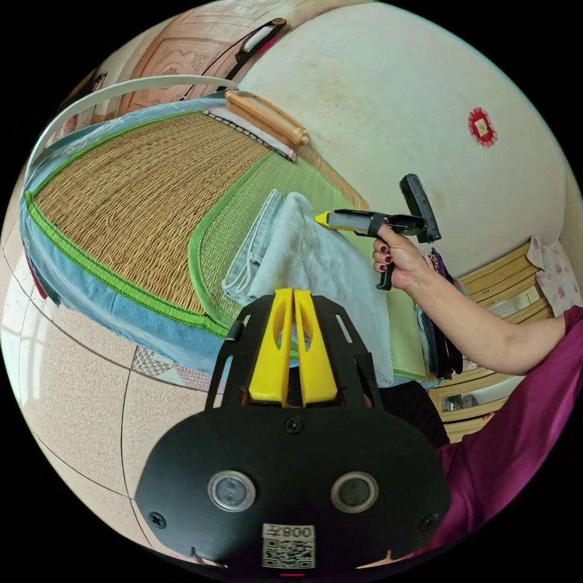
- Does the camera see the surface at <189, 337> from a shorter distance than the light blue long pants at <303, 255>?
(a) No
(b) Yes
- b
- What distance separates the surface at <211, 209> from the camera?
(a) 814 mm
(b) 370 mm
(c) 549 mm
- b
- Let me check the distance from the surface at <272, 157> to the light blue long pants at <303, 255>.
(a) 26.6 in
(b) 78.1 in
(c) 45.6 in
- a
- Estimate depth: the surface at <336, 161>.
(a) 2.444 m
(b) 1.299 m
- b
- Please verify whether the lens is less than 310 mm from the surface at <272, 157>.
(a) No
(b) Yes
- a
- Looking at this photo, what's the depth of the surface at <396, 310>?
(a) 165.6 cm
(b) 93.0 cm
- b
